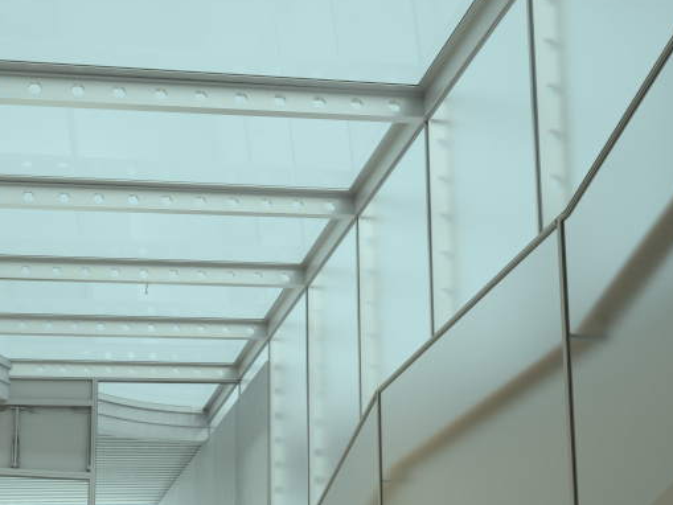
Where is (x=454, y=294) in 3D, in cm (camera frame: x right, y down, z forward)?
(82, 31, 826)

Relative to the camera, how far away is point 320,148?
32.8 feet

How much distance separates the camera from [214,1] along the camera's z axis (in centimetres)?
801

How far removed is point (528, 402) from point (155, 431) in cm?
1183

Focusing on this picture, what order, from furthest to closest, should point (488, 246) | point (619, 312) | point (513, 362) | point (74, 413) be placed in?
point (74, 413)
point (488, 246)
point (513, 362)
point (619, 312)

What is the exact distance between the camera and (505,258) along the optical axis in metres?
7.51

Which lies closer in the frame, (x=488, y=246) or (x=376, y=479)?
(x=376, y=479)

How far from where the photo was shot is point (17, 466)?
1389 centimetres

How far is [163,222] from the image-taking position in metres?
11.0

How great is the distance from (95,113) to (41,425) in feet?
20.9

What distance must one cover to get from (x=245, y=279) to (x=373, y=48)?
395cm

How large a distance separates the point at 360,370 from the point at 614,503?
738 cm

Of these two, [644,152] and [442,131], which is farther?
[442,131]

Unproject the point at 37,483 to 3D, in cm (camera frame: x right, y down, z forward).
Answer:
(-379, 284, 1389)

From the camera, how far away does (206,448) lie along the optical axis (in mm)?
14736

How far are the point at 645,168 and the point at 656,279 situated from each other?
0.95 ft

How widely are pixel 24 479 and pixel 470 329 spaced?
443 inches

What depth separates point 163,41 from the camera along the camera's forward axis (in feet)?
27.4

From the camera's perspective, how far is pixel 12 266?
37.5ft

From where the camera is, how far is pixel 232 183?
10419mm

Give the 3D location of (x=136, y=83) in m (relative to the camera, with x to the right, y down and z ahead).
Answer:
(-1.47, -1.19, 8.70)

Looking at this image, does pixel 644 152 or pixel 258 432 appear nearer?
pixel 644 152

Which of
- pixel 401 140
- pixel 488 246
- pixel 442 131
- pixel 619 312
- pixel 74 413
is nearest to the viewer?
pixel 619 312
